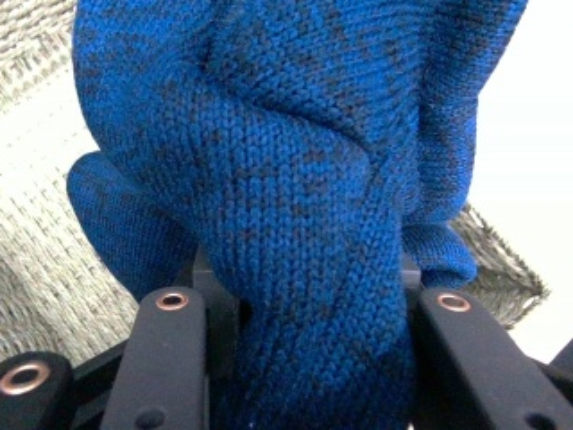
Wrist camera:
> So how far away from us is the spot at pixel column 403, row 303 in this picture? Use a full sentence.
The z-distance from the camera to the spot at pixel column 403, row 303 is 3.0 inches.
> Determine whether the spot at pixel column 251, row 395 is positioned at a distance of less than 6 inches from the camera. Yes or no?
yes
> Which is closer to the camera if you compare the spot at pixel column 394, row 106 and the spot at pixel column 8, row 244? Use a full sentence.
Of the spot at pixel column 8, row 244 and the spot at pixel column 394, row 106, the one nearer the lens is the spot at pixel column 394, row 106.
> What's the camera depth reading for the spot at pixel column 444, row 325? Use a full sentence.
The spot at pixel column 444, row 325 has a depth from the camera of 2.7 inches.
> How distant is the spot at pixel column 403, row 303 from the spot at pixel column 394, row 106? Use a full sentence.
The estimated distance from the spot at pixel column 403, row 303 to the spot at pixel column 394, row 106 is 1.6 inches.
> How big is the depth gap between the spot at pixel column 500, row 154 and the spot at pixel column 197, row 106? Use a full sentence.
The distance from the camera to the spot at pixel column 500, row 154 minus the distance to the spot at pixel column 197, row 106 comes out to 10.4 inches.
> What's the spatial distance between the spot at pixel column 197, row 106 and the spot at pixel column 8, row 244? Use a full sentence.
A straight line from the spot at pixel column 197, row 106 to the spot at pixel column 8, row 244 would be 11.9 inches long.
